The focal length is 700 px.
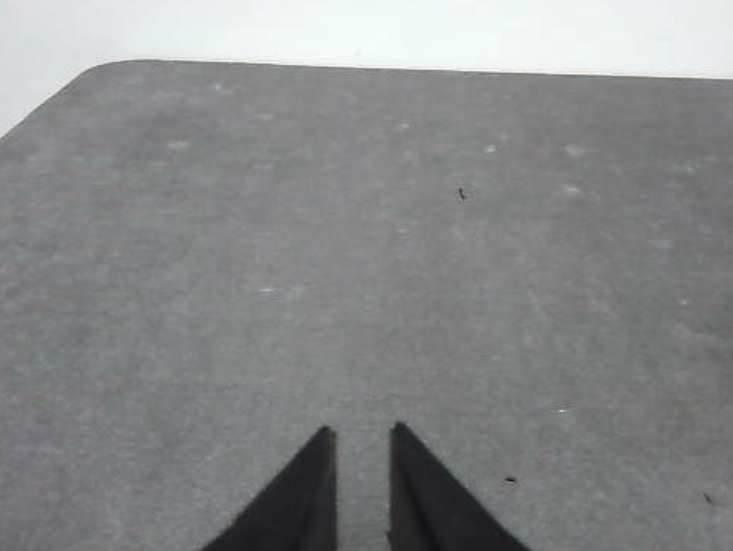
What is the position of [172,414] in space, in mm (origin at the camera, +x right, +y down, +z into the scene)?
(-81, 58, 292)

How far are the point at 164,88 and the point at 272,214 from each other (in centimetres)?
26.5

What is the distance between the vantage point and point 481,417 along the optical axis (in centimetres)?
29.5

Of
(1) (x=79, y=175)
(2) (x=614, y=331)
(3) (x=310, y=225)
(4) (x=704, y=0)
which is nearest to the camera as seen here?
(2) (x=614, y=331)

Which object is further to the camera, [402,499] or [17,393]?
[17,393]

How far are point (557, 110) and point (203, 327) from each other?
0.404 metres

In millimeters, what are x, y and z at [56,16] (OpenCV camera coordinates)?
(-297, -248, 676)

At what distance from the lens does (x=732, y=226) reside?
44.4 centimetres

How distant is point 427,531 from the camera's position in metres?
0.085

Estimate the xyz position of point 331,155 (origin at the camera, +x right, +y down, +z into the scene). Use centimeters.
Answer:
(-2.6, -8.9, 52.3)

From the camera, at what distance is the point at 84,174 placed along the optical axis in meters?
0.482

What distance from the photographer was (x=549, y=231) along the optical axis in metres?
0.432

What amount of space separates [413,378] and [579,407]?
72mm

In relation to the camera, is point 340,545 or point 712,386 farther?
point 712,386

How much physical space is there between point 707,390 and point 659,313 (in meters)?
0.059

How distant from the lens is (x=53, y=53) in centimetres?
69.3

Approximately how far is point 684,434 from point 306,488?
0.789 feet

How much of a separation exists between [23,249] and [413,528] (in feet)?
1.206

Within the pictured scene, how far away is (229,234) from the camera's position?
41.9 cm

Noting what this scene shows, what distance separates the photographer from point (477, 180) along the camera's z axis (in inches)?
19.40

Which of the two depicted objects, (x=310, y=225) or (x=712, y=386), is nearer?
(x=712, y=386)

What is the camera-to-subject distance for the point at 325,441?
0.369 feet

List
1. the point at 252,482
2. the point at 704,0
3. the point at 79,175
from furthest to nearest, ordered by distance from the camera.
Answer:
the point at 704,0 → the point at 79,175 → the point at 252,482
